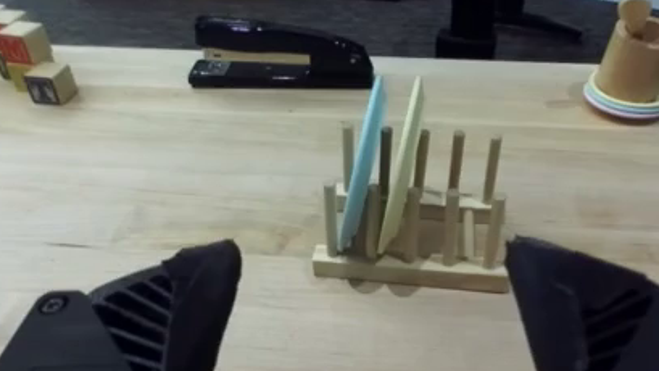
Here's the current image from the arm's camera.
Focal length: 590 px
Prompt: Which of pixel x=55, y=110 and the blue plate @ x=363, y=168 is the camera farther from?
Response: Pixel x=55, y=110.

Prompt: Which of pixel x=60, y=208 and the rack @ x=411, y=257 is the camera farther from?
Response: Pixel x=60, y=208.

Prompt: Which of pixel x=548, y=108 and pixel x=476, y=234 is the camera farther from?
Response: Pixel x=548, y=108.

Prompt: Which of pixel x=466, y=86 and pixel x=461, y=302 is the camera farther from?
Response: Pixel x=466, y=86.

